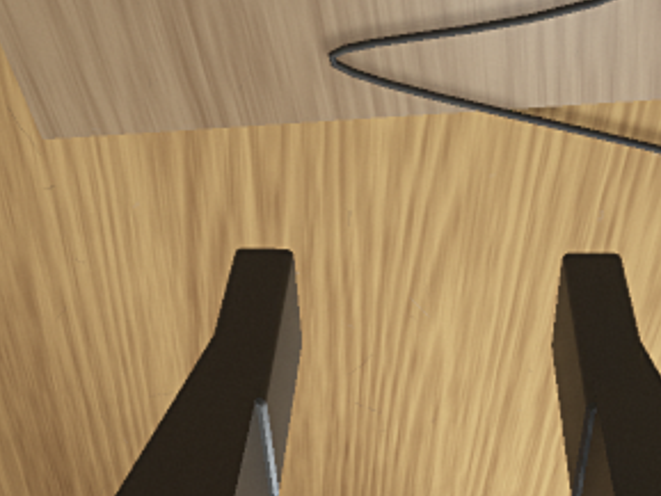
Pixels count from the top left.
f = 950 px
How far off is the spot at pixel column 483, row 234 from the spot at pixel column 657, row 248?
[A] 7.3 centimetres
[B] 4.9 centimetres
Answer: [A] 7.3 centimetres
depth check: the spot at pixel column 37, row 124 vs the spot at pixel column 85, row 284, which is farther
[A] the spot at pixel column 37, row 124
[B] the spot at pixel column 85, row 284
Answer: [B] the spot at pixel column 85, row 284
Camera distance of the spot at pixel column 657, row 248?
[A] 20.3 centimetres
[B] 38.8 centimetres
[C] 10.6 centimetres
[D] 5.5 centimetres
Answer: [B] 38.8 centimetres
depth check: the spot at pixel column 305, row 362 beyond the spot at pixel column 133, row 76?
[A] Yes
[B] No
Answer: [A] Yes
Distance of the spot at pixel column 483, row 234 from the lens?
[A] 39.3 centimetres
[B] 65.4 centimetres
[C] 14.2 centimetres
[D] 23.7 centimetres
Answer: [A] 39.3 centimetres
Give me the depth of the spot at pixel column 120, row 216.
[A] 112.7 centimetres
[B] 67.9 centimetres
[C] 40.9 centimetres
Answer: [C] 40.9 centimetres
